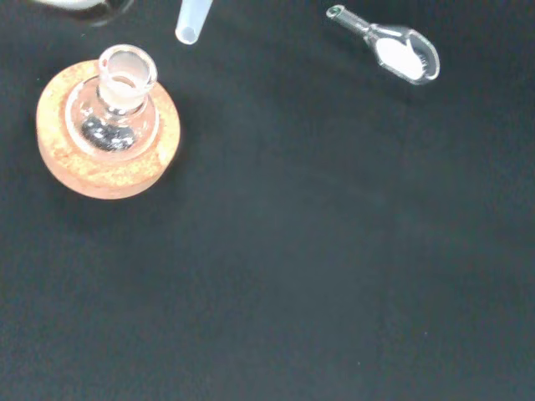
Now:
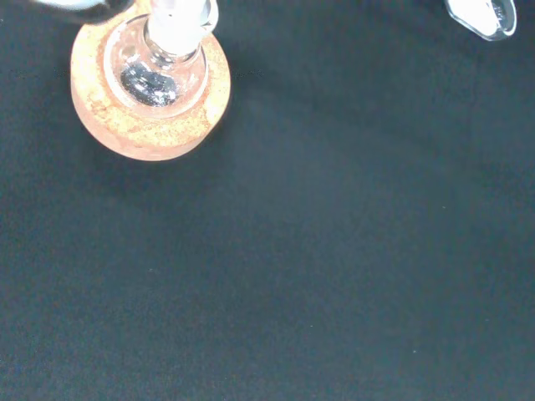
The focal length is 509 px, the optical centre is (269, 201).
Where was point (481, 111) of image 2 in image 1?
[411, 146]
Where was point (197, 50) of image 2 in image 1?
[144, 104]
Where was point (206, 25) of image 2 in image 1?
[148, 84]
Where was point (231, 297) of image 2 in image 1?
[185, 319]
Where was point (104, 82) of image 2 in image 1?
[66, 132]
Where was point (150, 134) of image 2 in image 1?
[108, 175]
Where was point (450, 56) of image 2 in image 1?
[380, 99]
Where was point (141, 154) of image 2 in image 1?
[101, 194]
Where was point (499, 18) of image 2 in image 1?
[424, 65]
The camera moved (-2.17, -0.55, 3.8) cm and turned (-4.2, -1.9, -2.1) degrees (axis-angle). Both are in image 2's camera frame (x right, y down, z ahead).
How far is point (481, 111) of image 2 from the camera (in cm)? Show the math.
In image 1: (411, 146)
Lens distortion: small
Without the rotation = (411, 146) rotated by (4.2, 1.9, 2.1) degrees = (434, 113)
Disparity in x = 434 - 481 = -47 px
Pixels from centre = 434 - 269 = 165 px
Depth = (focal length * move right - pixels from centre * move ahead) / disparity = (509 * (-2.17) - 165 * 3.8) / (-47) = (-1104.53 - 627) / (-47) = -1731.53 / (-47) = 36.8 cm
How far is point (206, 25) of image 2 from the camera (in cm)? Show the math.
In image 1: (148, 84)
Lens distortion: small
Without the rotation = (148, 84) rotated by (4.2, 1.9, 2.1) degrees = (169, 41)
Disparity in x = 169 - 206 = -37 px
Pixels from centre = 169 - 269 = -100 px
Depth = (focal length * move right - pixels from centre * move ahead) / disparity = (509 * (-2.17) - (-100) * 3.8) / (-37) = (-1104.53 - (-380)) / (-37) = -724.53 / (-37) = 19.6 cm
